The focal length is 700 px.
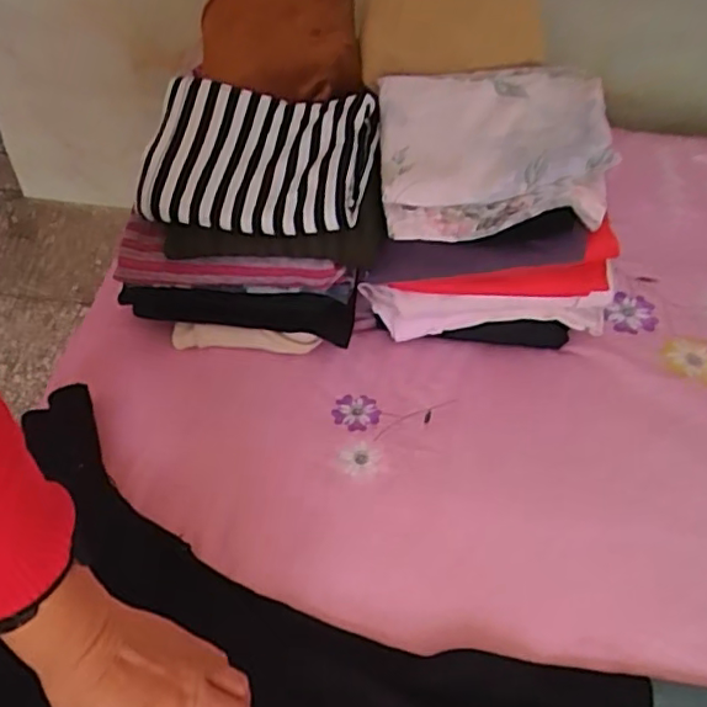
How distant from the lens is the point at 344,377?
28.02 inches

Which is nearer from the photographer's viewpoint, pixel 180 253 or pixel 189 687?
pixel 189 687

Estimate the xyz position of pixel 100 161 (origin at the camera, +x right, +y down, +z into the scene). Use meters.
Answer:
(-0.536, -0.405, 1.492)

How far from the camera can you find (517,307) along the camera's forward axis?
0.694 meters

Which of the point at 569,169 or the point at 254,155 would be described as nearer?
the point at 569,169

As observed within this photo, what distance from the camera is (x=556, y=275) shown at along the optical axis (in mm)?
657

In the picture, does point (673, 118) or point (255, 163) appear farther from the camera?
point (673, 118)

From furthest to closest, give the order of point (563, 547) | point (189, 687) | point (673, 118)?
1. point (673, 118)
2. point (563, 547)
3. point (189, 687)

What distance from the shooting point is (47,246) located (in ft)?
5.072

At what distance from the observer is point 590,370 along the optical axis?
0.710 m

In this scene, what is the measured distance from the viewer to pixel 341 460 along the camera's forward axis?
0.648 metres

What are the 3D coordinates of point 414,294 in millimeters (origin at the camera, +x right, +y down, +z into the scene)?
(60, -58, 695)

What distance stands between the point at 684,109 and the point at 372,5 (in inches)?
25.47

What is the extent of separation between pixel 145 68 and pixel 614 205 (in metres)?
0.929

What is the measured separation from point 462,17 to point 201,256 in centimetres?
47.3

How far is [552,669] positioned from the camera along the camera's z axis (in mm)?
532

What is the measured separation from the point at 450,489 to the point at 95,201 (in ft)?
4.016

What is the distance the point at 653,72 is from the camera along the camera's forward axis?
112.7 cm

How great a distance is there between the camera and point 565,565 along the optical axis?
0.585 m

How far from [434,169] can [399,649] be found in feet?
1.338

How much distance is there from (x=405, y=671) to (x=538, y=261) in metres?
0.366

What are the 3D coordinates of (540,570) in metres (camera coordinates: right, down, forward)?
(0.155, 0.180, 0.583)

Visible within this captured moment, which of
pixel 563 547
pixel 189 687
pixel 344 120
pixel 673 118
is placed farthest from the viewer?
pixel 673 118
